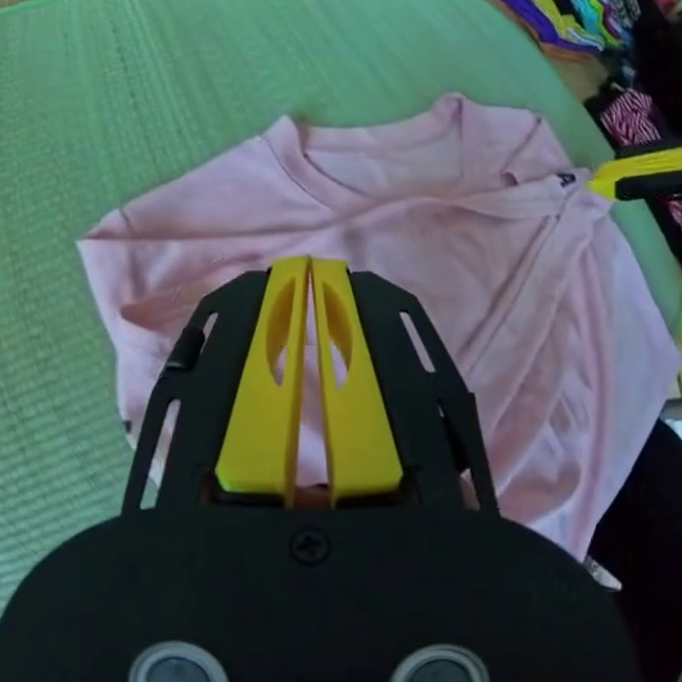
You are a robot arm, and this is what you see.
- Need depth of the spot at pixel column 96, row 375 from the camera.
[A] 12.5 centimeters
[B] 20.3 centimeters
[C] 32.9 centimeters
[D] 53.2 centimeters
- B
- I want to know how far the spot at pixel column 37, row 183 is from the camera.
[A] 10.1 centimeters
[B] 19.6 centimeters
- B
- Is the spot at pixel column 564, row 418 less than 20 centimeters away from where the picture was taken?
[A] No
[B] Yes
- A
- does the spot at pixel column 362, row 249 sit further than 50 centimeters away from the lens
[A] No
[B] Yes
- A
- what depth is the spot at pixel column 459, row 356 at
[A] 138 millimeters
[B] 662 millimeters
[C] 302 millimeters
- C
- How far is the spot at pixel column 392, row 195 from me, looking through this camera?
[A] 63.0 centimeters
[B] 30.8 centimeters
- B
